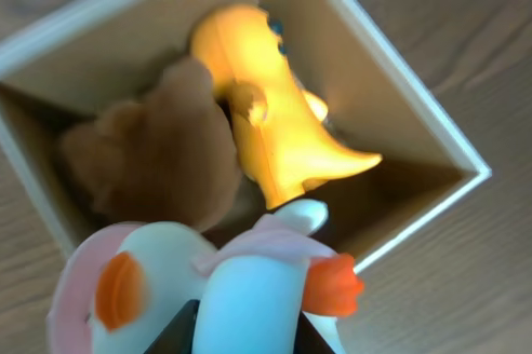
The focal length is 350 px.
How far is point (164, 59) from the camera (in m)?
0.246
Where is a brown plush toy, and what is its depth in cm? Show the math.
Position in the image: (157, 162)
Edges: (95, 206), (226, 123)
Apparent size = √((226 − 95)² + (206 − 123)²) = 155 px
Physical size ≈ 8.5 cm
Distance = focal length × physical size ÷ apparent size = 350 × 8.5 ÷ 155 = 19.2 cm
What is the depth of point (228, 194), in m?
0.199
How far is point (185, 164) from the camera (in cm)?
19.0
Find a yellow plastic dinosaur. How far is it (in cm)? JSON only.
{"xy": [277, 128], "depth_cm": 20.7}
